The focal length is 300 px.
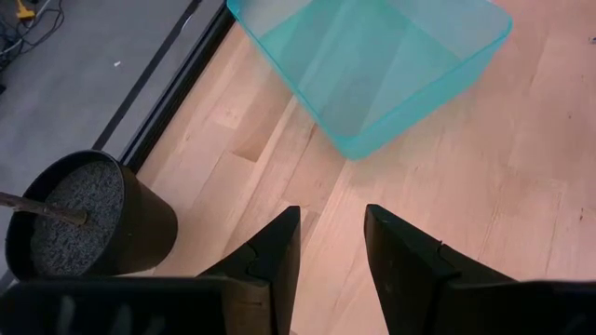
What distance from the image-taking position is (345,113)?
33.8cm

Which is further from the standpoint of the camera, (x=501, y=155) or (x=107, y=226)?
(x=501, y=155)

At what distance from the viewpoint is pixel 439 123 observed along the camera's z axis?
30.7 centimetres

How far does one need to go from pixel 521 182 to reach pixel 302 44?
0.291m

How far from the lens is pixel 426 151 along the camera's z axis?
0.984 feet

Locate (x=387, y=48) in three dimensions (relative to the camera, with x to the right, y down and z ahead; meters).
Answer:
(0.104, -0.145, 0.357)

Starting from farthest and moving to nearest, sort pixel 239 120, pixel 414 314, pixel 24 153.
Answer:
pixel 24 153
pixel 239 120
pixel 414 314

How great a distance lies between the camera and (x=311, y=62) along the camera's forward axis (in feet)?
1.238

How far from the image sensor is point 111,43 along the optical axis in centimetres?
203.5

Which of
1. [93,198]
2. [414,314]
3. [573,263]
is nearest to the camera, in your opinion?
[414,314]

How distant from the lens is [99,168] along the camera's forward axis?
28.4 centimetres

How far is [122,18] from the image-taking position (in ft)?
6.948

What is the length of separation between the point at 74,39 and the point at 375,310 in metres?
2.765

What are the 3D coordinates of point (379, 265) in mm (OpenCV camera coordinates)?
(24, 29, 90)

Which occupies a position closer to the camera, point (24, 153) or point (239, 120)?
point (239, 120)

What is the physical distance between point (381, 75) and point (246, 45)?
0.638 ft

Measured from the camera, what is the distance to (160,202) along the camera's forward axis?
32.1 centimetres

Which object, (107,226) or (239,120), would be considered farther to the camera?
(239,120)

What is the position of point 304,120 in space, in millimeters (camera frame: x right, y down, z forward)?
(4, -57, 349)

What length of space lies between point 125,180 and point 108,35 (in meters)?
2.369

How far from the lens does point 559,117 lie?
280mm

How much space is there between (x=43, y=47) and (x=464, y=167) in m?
2.965

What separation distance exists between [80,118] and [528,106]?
7.258 feet
